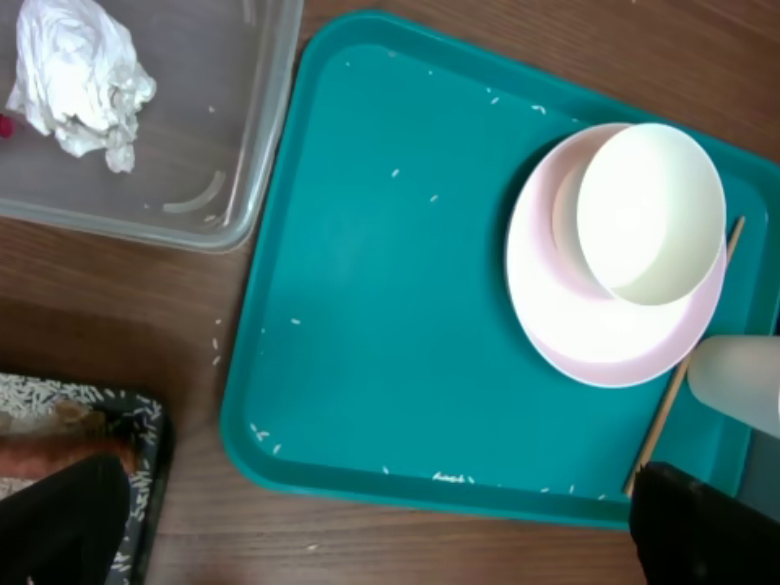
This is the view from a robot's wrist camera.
Operator: With respect to the gripper, is the tipped cup located on the left or on the right?
Robot: right
Operator: What's the approach distance from the fingertips to the tipped cup?
Robot: approx. 20.4 centimeters
